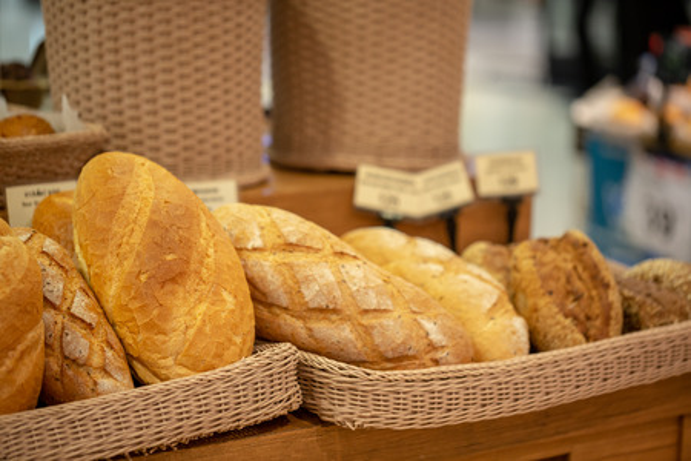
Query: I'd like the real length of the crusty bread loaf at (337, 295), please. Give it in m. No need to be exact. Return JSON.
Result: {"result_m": 0.27}
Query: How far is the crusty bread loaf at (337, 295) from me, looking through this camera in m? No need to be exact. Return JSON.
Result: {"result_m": 1.04}
